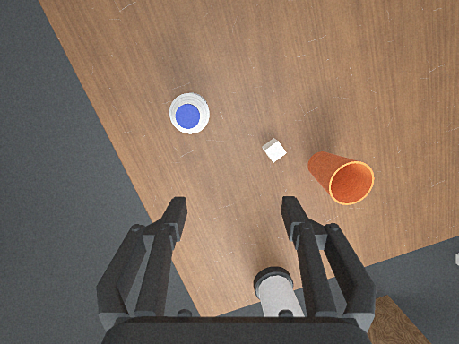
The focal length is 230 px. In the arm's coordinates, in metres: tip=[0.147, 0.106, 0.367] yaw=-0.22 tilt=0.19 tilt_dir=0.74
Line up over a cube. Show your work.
Cube: at (273, 150)
Where the gripper would land: (216, 134)
Gap right in the picture ≈ 0.099 m
Gap up in the picture ≈ -0.025 m
Picture right, in the arm's axes = (cos(yaw), sin(yaw)) = (cos(-0.22), sin(-0.22)) = (0.976, -0.218)
Picture up, in the arm's axes = (-sin(yaw), cos(yaw)) = (0.218, 0.976)
Move = gap right · picture right + gap up · picture up = 0.099 · (0.976, -0.218) + (-0.025) · (0.218, 0.976) = (0.091, -0.046) m
Target = tip + move = (0.147, 0.106) + (0.091, -0.046) = (0.238, 0.060) m
Length of the move = √(0.091² + (-0.046)²) = 0.102 m
Already lined up (within 0.02 m)? 0.102 ≥ 0.02, so no
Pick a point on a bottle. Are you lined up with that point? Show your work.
Bottle: at (189, 113)
Where the gripper would land: (216, 134)
Gap right in the picture ≈ -0.036 m
Gap up in the picture ≈ 0.048 m
Picture right, in the arm's axes = (cos(yaw), sin(yaw)) = (cos(-0.22), sin(-0.22)) = (0.976, -0.218)
Picture up, in the arm's axes = (-sin(yaw), cos(yaw)) = (0.218, 0.976)
Move = gap right · picture right + gap up · picture up = -0.036 · (0.976, -0.218) + 0.048 · (0.218, 0.976) = (-0.025, 0.055) m
Target = tip + move = (0.147, 0.106) + (-0.025, 0.055) = (0.122, 0.161) m
Length of the move = √((-0.025)² + 0.055²) = 0.060 m
Lined up (within 0.02 m)? 0.060 ≥ 0.02, so no
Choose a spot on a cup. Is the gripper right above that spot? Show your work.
Cup: at (345, 180)
Where the gripper would land: (216, 134)
Gap right in the picture ≈ 0.225 m
Gap up in the picture ≈ -0.079 m
Picture right, in the arm's axes = (cos(yaw), sin(yaw)) = (cos(-0.22), sin(-0.22)) = (0.976, -0.218)
Picture up, in the arm's axes = (-sin(yaw), cos(yaw)) = (0.218, 0.976)
Move = gap right · picture right + gap up · picture up = 0.225 · (0.976, -0.218) + (-0.079) · (0.218, 0.976) = (0.202, -0.126) m
Target = tip + move = (0.147, 0.106) + (0.202, -0.126) = (0.349, -0.020) m
Length of the move = √(0.202² + (-0.126)²) = 0.238 m
Lined up (within 0.02 m)? 0.238 ≥ 0.02, so no
